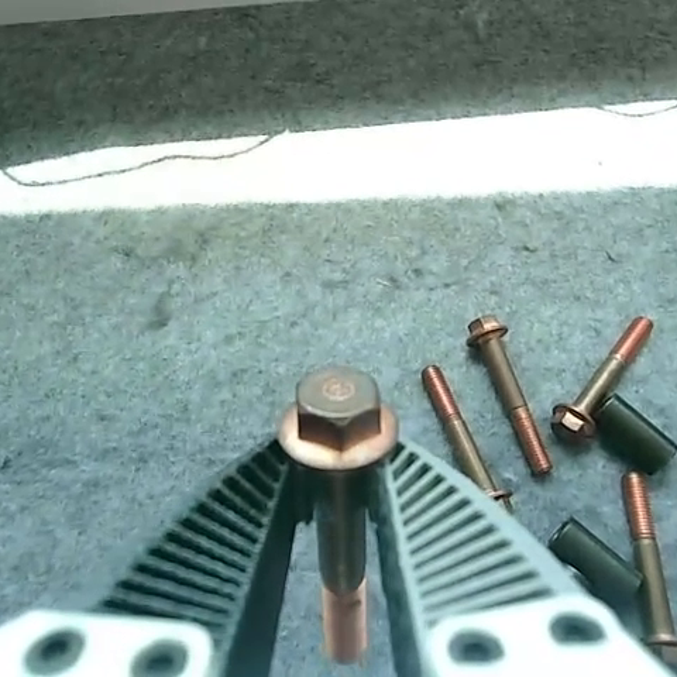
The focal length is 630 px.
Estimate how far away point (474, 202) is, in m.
0.348
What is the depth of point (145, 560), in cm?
8.8
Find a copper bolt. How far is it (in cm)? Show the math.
Pixel: (485, 332)
Opposite edges: (480, 317), (532, 472)
Apparent size = √((532 - 480)² + (472 - 317)²) = 163 px
Physical size ≈ 7.4 cm
Distance from the camera = focal length · physical size / apparent size = 630 · 7.4 / 163 = 28.6 cm
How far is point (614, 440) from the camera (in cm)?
28.5
